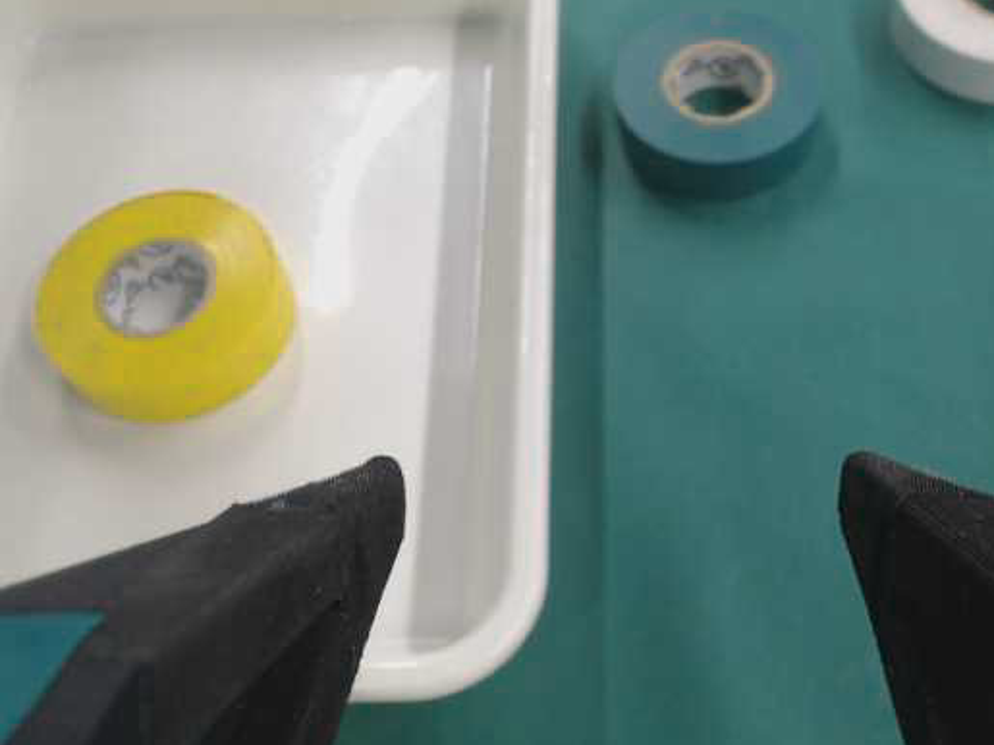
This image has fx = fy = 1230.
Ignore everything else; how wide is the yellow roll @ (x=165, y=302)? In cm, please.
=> 7.3 cm.
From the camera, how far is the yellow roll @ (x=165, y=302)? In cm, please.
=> 38.7 cm.
